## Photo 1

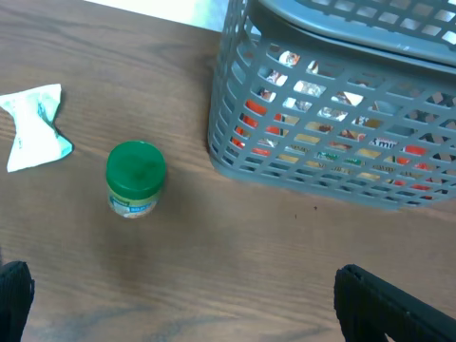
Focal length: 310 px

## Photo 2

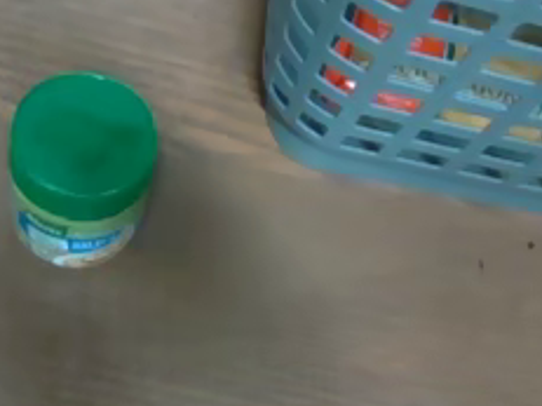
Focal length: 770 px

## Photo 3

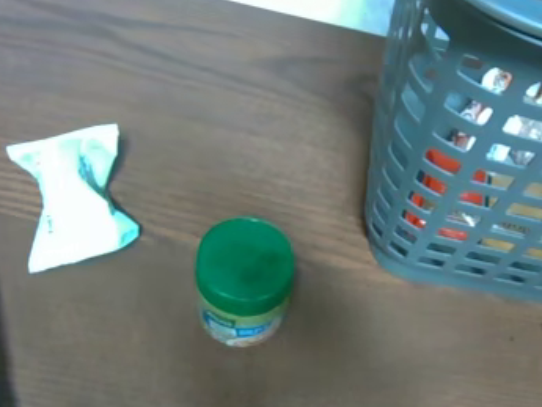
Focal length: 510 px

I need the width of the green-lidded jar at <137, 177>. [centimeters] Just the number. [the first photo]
6.4

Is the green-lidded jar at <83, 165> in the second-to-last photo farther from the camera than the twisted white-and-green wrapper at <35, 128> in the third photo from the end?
No

